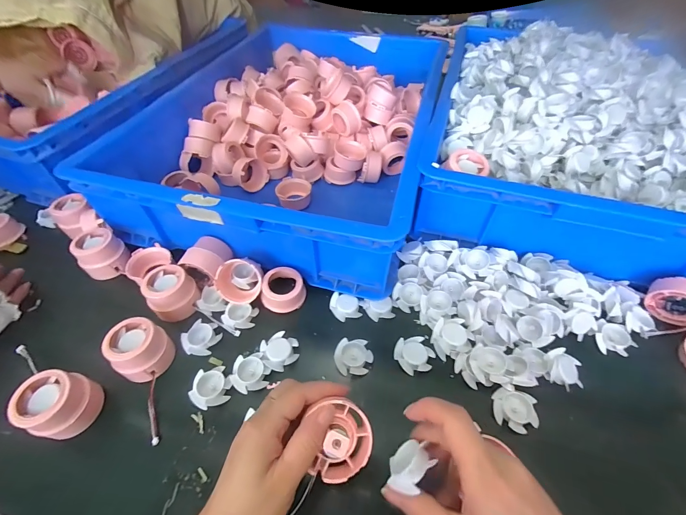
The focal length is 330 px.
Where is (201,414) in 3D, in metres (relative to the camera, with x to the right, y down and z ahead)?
(-0.140, 0.154, 0.321)

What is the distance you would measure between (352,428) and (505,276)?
0.263 meters

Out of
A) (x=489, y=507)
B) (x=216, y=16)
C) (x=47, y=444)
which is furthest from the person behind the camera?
(x=216, y=16)

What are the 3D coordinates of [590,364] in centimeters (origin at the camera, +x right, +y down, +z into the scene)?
(27.0, 11.6, 35.5)

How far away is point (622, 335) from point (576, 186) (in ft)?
0.568

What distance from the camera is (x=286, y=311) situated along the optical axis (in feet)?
1.291

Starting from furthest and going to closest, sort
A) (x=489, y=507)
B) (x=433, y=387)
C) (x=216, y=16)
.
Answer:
(x=216, y=16)
(x=433, y=387)
(x=489, y=507)

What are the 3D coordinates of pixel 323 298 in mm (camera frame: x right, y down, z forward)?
(-25, 51, 406)

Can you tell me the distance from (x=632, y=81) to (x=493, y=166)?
236 millimetres

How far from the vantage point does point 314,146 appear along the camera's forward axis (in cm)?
50.6

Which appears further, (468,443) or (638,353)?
(638,353)

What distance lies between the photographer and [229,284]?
397mm

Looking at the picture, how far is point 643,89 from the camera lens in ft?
1.439

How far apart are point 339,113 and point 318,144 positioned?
0.068 m

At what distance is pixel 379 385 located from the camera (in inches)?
13.54

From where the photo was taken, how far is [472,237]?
42.9 centimetres

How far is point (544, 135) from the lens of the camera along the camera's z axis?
41.6 centimetres

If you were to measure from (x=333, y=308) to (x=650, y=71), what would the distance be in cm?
55.0

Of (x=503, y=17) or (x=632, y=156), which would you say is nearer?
(x=632, y=156)

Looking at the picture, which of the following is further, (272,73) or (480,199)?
(272,73)

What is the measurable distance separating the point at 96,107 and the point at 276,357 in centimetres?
47.0

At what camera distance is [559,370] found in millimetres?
327

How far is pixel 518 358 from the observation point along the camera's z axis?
33.2 centimetres
